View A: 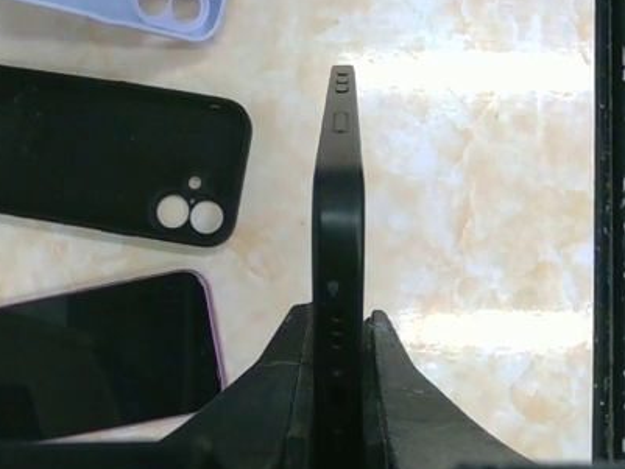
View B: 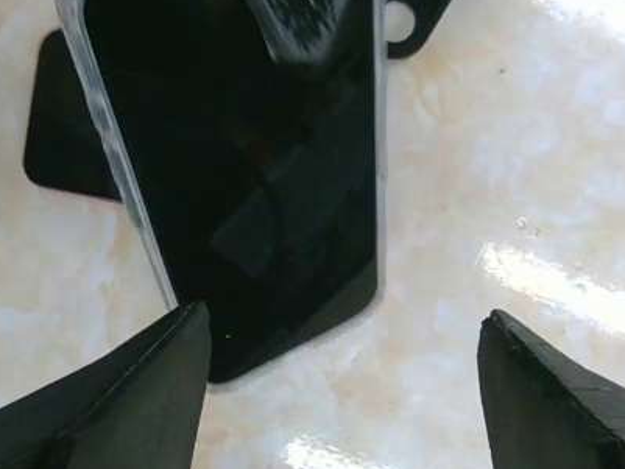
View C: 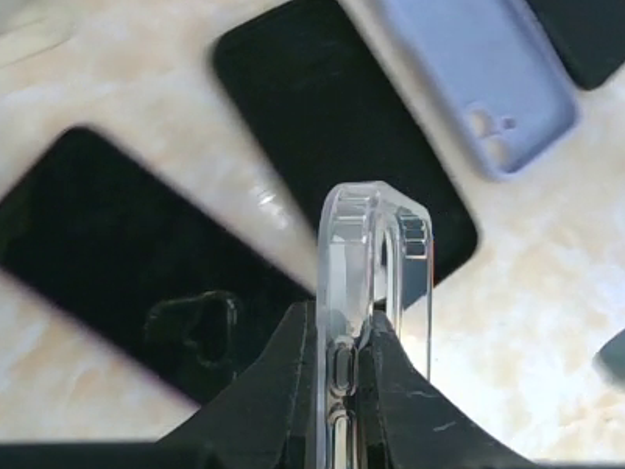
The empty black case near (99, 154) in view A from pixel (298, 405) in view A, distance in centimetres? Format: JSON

{"answer_cm": 28.6}

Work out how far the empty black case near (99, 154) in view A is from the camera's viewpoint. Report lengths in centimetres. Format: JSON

{"answer_cm": 34.9}

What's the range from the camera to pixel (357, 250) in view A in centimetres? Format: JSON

{"answer_cm": 9.7}

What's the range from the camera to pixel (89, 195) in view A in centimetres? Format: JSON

{"answer_cm": 34.8}

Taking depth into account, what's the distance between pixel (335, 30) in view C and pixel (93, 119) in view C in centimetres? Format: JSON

{"answer_cm": 12.3}

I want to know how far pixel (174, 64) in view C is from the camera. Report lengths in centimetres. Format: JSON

{"answer_cm": 30.6}

